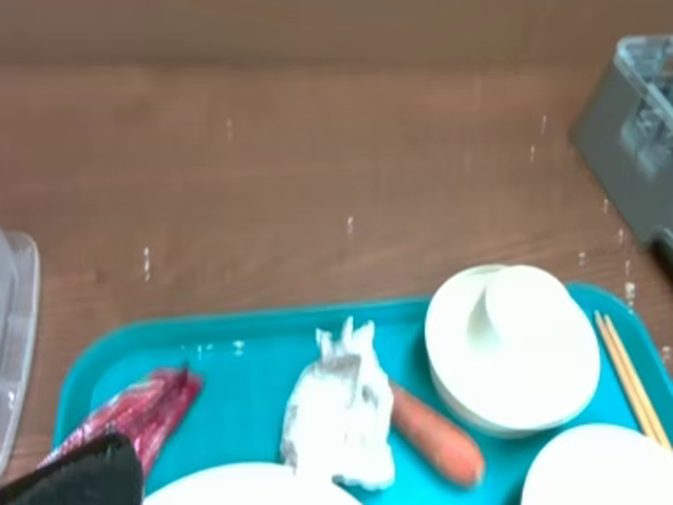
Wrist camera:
With a reach of 30 in from the fingertips, would the gripper be unable to touch the teal tray seen at 249,350 without moving the arm? Answer yes or no. No.
To get to the red snack wrapper, must the teal tray seen at 249,350 move right or left in the picture? Left.
Would going 10 in forward take the gripper's fingertips beyond the red snack wrapper? Answer yes or no. Yes.
